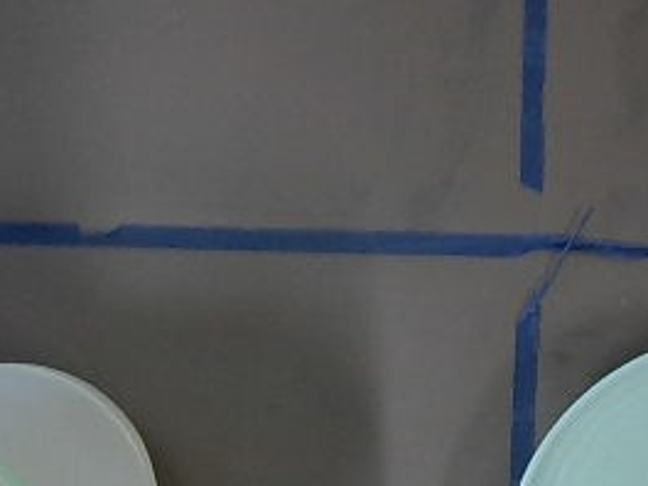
Prompt: distance from camera to pixel column 374, row 408? Use a full sentence.
Response: Looking through the camera, pixel column 374, row 408 is about 48.6 cm away.

Prompt: Measure how far pixel column 173, row 443 and pixel column 440, row 335 are from each other. Reply in plain English.
Response: Straight-line distance, pixel column 173, row 443 to pixel column 440, row 335: 12.5 cm.

Prompt: Say the depth of pixel column 128, row 406. Use a full sentence.
Response: The distance between the lens and pixel column 128, row 406 is 49.8 cm.

Prompt: Distance between pixel column 128, row 406 and pixel column 177, row 222 please
Use a full sentence.
Response: Pixel column 128, row 406 and pixel column 177, row 222 are 8.3 cm apart.

Prompt: Judging from the image, how far is pixel column 516, row 246 from pixel column 148, row 396? Use a full sentence.
Response: The distance of pixel column 516, row 246 from pixel column 148, row 396 is about 17.1 cm.

Prompt: Tell me the distance between the camera and pixel column 440, row 335. Use a full sentence.
Response: The camera sees pixel column 440, row 335 at a depth of 48.1 cm.

